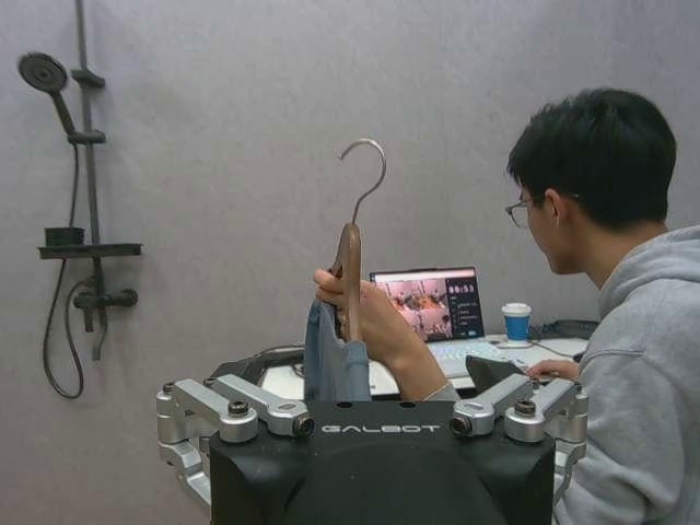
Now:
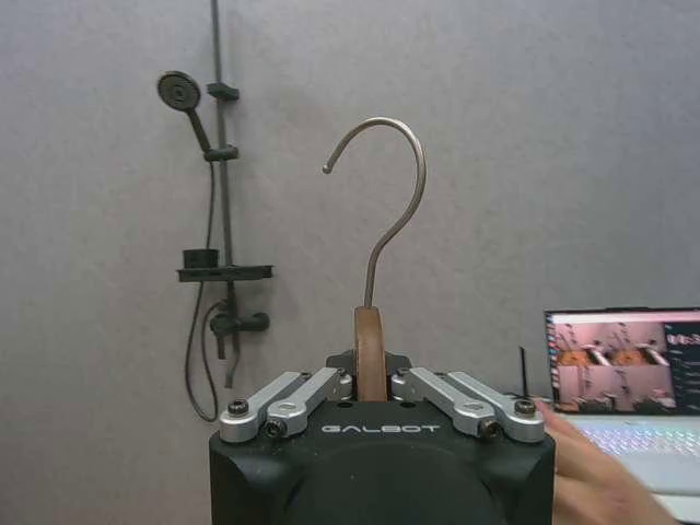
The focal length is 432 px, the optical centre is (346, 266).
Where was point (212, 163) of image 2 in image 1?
[77, 146]
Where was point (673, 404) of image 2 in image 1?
[451, 332]
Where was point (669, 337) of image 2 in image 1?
[449, 288]
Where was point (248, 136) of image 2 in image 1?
[115, 123]
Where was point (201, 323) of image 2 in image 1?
[65, 299]
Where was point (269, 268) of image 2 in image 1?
[138, 246]
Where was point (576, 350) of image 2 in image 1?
[391, 300]
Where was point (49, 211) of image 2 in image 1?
out of view
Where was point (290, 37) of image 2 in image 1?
[158, 38]
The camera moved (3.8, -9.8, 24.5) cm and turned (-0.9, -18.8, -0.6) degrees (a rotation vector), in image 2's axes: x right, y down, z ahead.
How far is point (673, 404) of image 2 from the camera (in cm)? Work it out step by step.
In image 1: (451, 332)
Lens distortion: small
Without the rotation = (451, 332) rotated by (0.9, 18.8, 0.6) degrees = (619, 337)
Disparity in y = 337 - 404 = -67 px
Pixels from centre = 337 - 266 = 71 px
Depth = (focal length * move down - pixels from centre * move ahead) / disparity = (432 * (-9.8) - 71 * 24.5) / (-67) = (-4233.6 - 1739.5) / (-67) = -5973.1 / (-67) = 89.2 cm
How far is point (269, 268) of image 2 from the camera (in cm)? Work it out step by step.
In image 1: (138, 246)
Lens distortion: small
Without the rotation = (138, 246) rotated by (0.9, 18.8, 0.6) degrees = (294, 240)
Disparity in y = 240 - 268 = -28 px
Pixels from centre = 240 - 266 = -26 px
Depth = (focal length * move down - pixels from centre * move ahead) / disparity = (432 * (-9.8) - (-26) * 24.5) / (-28) = (-4233.6 - (-637)) / (-28) = -3596.6 / (-28) = 128.4 cm
